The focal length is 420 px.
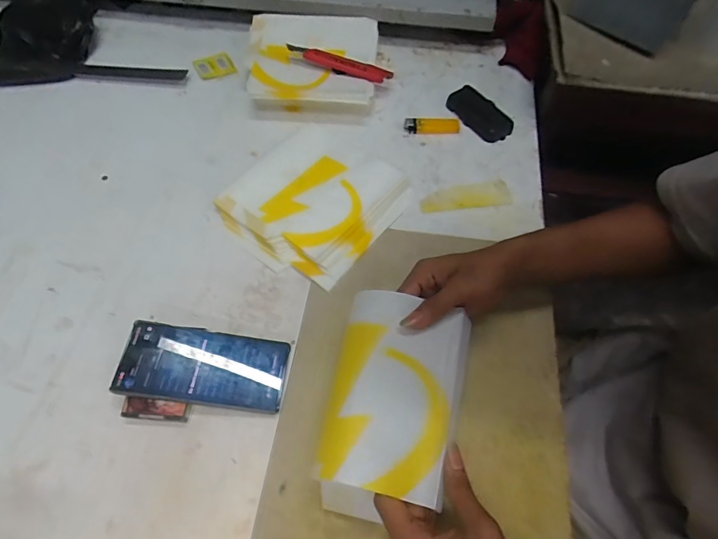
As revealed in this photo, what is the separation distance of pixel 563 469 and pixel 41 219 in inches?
27.03

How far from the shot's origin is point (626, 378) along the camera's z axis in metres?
0.490

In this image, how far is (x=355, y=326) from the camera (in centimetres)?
39.9

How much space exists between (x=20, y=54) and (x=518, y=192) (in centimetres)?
81.8

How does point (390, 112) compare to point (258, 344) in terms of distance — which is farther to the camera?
point (390, 112)

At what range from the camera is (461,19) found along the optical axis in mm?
674

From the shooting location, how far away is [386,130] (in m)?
0.616

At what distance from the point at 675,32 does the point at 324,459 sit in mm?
685

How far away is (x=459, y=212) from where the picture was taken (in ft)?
1.815

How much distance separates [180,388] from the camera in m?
0.420

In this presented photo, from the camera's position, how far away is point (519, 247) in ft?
1.375

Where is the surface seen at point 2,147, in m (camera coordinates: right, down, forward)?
(-0.516, -0.177, 0.609)

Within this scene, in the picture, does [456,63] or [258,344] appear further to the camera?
[456,63]

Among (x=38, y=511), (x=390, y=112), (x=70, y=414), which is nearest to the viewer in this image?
(x=38, y=511)

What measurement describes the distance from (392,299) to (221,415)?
0.697 feet

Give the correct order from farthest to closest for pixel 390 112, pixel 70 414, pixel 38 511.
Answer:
1. pixel 390 112
2. pixel 70 414
3. pixel 38 511

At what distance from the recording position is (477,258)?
0.405 meters

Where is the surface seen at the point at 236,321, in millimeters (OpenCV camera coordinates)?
(-141, 60, 484)

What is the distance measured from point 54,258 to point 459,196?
0.525 m

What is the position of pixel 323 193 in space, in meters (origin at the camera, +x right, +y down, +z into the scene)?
(-0.046, -0.100, 0.548)

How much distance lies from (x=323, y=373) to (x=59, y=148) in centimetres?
51.2

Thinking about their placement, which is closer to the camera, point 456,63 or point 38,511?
point 38,511

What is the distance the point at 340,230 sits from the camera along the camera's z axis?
1.697 feet
